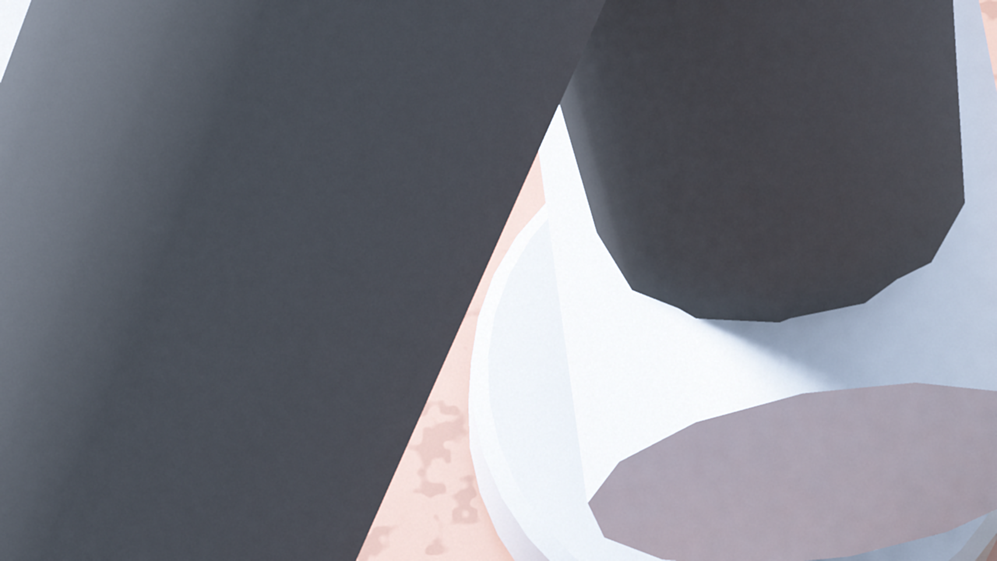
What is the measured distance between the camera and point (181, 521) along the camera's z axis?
571mm

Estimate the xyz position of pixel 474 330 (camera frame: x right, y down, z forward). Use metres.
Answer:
(-0.006, 0.013, 0.962)

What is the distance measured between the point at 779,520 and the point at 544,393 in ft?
0.30

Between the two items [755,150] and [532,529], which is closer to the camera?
[755,150]

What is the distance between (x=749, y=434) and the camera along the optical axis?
31.29 inches

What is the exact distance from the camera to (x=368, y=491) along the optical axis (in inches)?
23.31

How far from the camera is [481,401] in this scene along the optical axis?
918mm

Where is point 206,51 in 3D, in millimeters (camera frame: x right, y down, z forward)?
(-43, -34, 540)

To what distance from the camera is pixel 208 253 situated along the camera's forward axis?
55.0 cm

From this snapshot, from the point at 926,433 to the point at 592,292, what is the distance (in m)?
0.08

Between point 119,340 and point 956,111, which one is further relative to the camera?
point 956,111

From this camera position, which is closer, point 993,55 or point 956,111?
point 956,111

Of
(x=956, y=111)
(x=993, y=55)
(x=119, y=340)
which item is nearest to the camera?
(x=119, y=340)

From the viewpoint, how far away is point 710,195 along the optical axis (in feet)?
2.39

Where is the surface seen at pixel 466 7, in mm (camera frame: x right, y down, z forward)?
(-5, -40, 537)

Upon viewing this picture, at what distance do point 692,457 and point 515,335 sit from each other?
0.422ft

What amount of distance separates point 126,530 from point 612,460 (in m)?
0.25

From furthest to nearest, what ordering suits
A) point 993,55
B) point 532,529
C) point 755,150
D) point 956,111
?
point 993,55 → point 532,529 → point 956,111 → point 755,150

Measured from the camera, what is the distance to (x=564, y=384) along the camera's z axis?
91.9cm

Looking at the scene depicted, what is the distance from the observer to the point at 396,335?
0.57m

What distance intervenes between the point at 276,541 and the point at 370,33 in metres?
0.09

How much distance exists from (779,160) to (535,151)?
0.15 m

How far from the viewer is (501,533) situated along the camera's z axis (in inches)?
36.62
